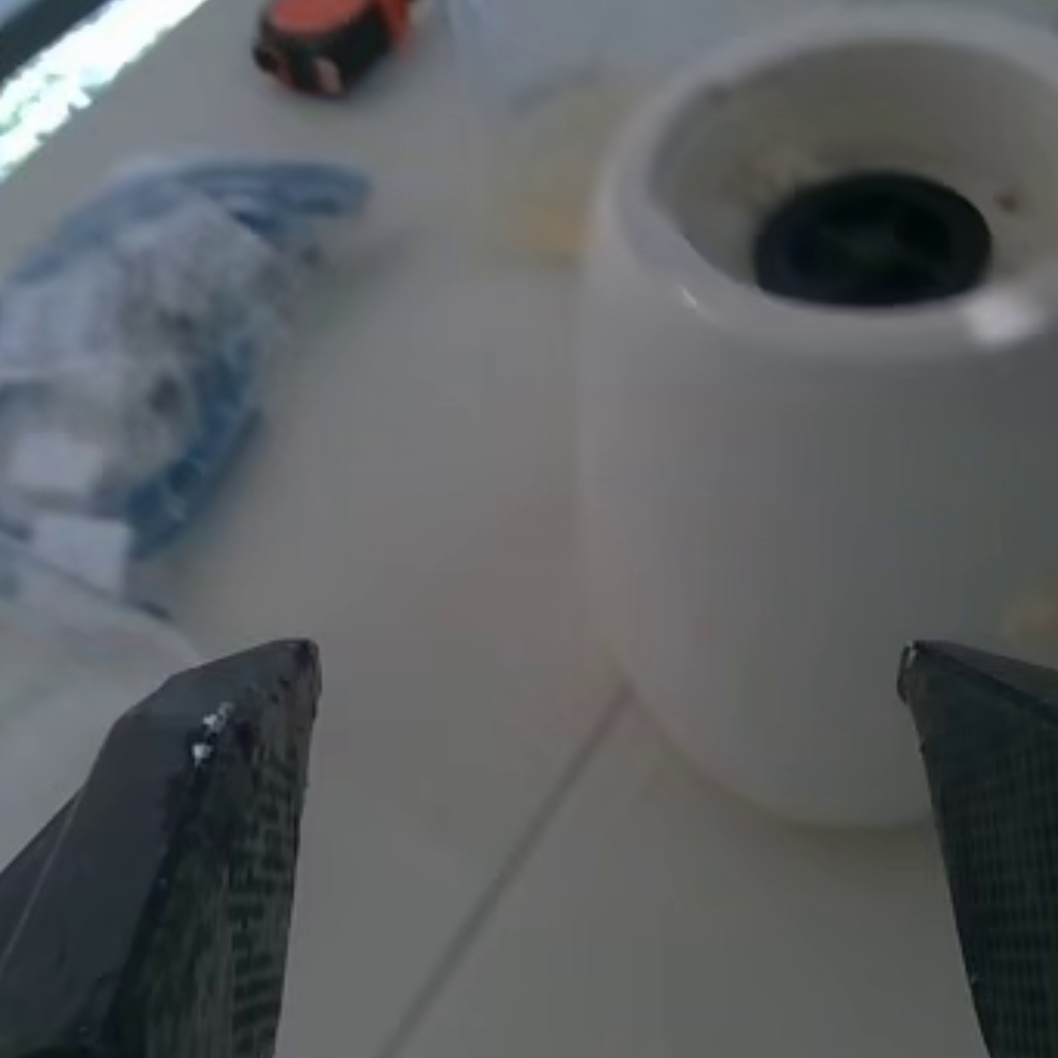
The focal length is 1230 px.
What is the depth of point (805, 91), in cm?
25.4
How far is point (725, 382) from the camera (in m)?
0.22
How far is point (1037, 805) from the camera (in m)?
0.08
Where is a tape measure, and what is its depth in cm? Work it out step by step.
Location: (332, 32)
Edge pixels: (262, 20), (398, 46)
Apparent span = √((398 − 262)² + (46 − 20)²) = 138 px
Physical span ≈ 6.0 cm
Distance from the camera = focal length × physical span / apparent span = 1230 × 6.0 / 138 = 53.5 cm
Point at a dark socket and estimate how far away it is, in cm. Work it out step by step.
Location: (870, 233)
Edge pixels: (756, 239), (991, 239)
Apparent span = 991 − 756 = 235 px
Physical span ≈ 4.5 cm
Distance from the camera = focal length × physical span / apparent span = 1230 × 4.5 / 235 = 23.6 cm
